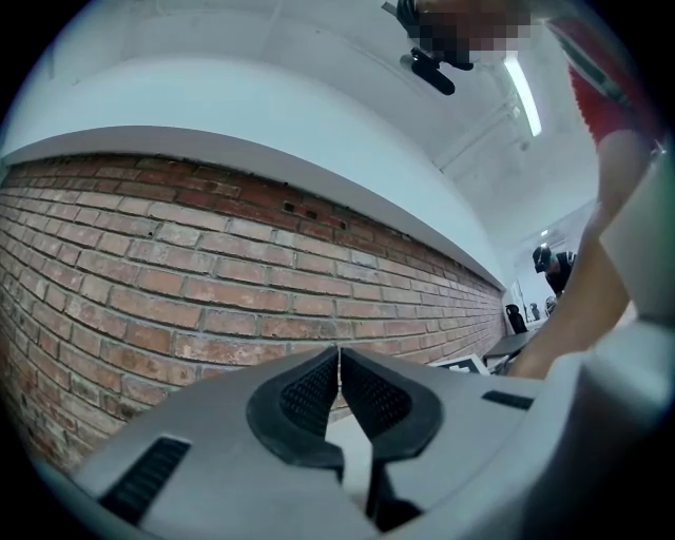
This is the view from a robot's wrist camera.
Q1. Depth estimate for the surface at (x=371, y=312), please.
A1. 19.2 inches.

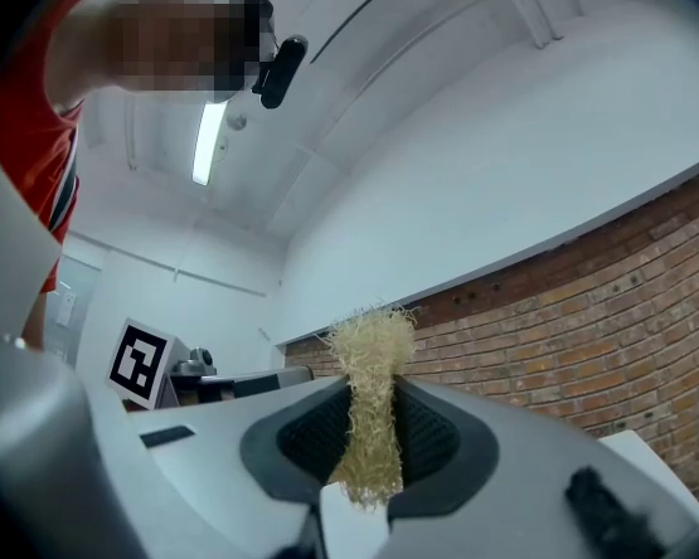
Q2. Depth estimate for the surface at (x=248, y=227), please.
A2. 113.6 inches.

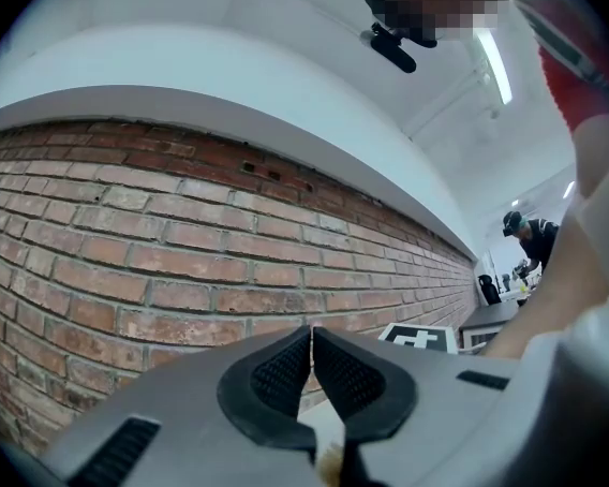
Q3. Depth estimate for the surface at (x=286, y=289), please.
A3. 13.9 inches.

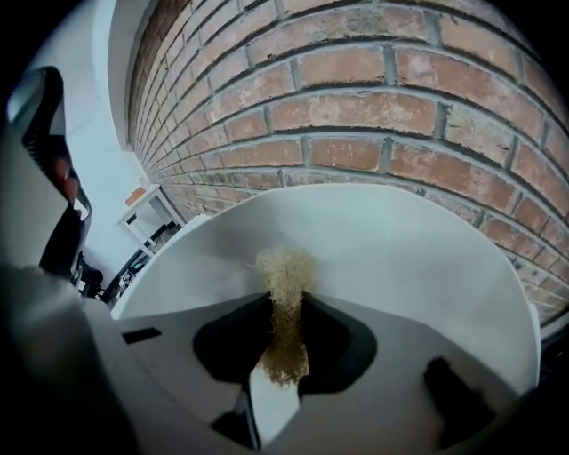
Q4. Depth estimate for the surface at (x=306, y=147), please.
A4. 7.5 inches.

